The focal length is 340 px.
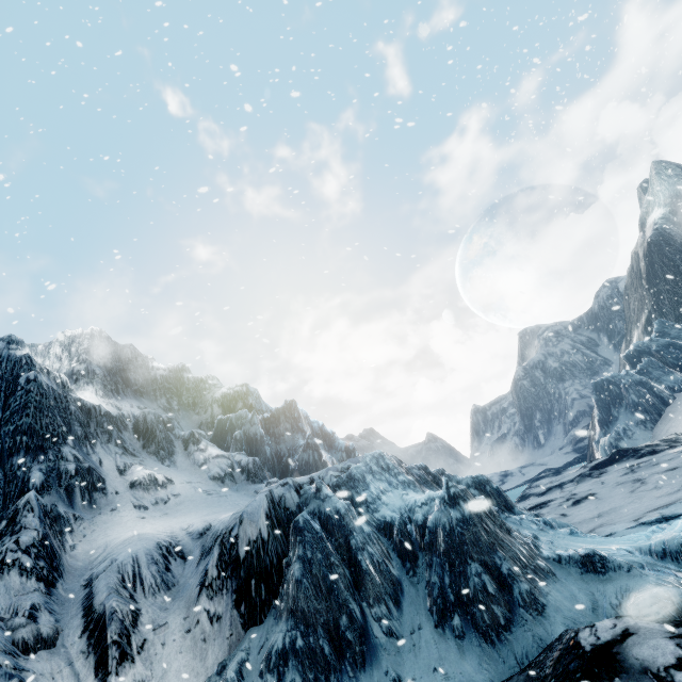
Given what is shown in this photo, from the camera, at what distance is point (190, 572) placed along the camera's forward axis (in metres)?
9.83

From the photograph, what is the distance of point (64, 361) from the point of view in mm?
30938

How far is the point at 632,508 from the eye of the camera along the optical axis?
13578 millimetres

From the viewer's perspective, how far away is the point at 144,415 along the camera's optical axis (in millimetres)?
25016

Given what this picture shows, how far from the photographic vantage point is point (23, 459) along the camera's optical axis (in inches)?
611

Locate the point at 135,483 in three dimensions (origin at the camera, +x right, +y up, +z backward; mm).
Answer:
(-10584, -7340, -17594)

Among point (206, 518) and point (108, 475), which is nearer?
point (206, 518)

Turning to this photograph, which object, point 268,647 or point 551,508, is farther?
point 551,508

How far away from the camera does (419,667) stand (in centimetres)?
632

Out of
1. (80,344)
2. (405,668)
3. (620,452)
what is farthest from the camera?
(80,344)

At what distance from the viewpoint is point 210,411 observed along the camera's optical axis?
104ft

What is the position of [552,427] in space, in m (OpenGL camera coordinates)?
(45.13, -18.53, -72.75)

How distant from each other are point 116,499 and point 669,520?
21441 mm

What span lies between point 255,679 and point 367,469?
5.98 meters

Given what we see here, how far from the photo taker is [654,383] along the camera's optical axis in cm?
3534

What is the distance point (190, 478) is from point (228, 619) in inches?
549

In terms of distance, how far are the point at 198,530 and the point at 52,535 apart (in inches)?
170

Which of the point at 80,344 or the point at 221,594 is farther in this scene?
the point at 80,344

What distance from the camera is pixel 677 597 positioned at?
5562 millimetres

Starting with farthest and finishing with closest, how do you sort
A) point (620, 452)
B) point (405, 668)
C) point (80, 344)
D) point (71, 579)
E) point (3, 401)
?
point (80, 344)
point (620, 452)
point (3, 401)
point (71, 579)
point (405, 668)

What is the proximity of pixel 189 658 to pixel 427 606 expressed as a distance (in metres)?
5.28

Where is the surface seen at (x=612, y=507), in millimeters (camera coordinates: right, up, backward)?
(11712, -7202, -14727)

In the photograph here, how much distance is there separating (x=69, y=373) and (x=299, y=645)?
32005 millimetres
